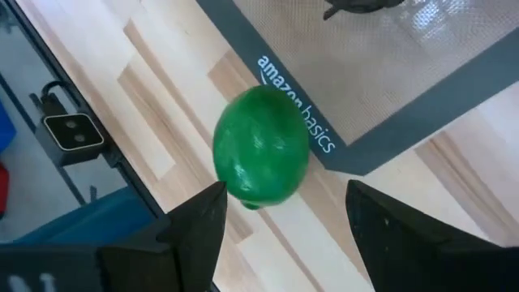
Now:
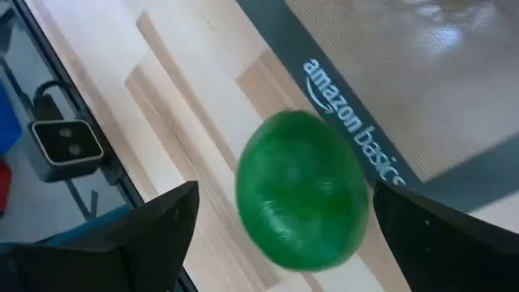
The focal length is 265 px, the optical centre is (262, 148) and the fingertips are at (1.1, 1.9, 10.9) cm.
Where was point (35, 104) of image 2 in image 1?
[43, 101]
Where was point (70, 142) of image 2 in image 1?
[76, 132]
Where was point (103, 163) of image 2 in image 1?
[104, 148]
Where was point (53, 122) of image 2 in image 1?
[60, 116]
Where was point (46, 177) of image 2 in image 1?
[60, 161]
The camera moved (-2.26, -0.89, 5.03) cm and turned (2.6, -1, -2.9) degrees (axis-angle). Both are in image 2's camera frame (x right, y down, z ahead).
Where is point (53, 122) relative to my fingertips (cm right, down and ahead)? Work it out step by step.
Same point in image 1: (60, 116)
Lens distortion: small
Corrected for the turn = (60, 116) rotated by (-2.6, 1, 2.9) degrees = (70, 119)
Disparity in x = 70 − 53 = 17 px
Pixels from centre = 70 − 262 = -192 px
Depth = (focal length × move right − pixels from centre × move ahead) ÷ disparity = (265 × (-2.26) − (-192) × 5.03) ÷ 17 = (-598.9 − (-965.76)) ÷ 17 = 366.86 ÷ 17 = 21.6 cm
Right of the camera ≈ -17.3 cm
Down from the camera ≈ -2.1 cm
Offset = (right, down, depth) − fingertips = (-17.3, -2.1, 21.6) − (1.1, 1.9, 10.9) = (-18.4, -4.0, 10.7) cm
Between the fingers? no
